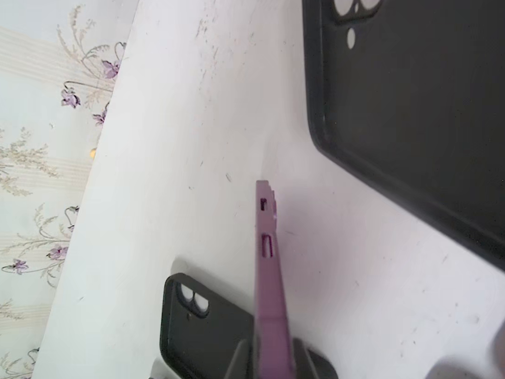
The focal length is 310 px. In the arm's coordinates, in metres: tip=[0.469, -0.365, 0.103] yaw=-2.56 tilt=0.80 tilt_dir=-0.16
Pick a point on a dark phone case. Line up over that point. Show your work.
Dark phone case: at (199, 337)
Spot straight below the gripper: (375, 283)
Offset right in the image ≈ -0.136 m
Offset up in the image ≈ -0.060 m
Image right, in the arm's axes = (cos(yaw), sin(yaw)) = (cos(-2.56), sin(-2.56)) = (-0.836, -0.549)
Image up, in the arm's axes = (-sin(yaw), cos(yaw)) = (0.549, -0.836)
Move = offset right * image right + offset up * image up = -0.136 * (-0.836, -0.549) + (-0.060) * (0.549, -0.836) = (0.081, 0.125) m
Target = tip + move = (0.469, -0.365) + (0.081, 0.125) = (0.550, -0.240) m
Length of the move = sqrt(0.081^2 + 0.125^2) = 0.149 m
Already lined up (within 0.02 m)? 0.149 >= 0.02, so no
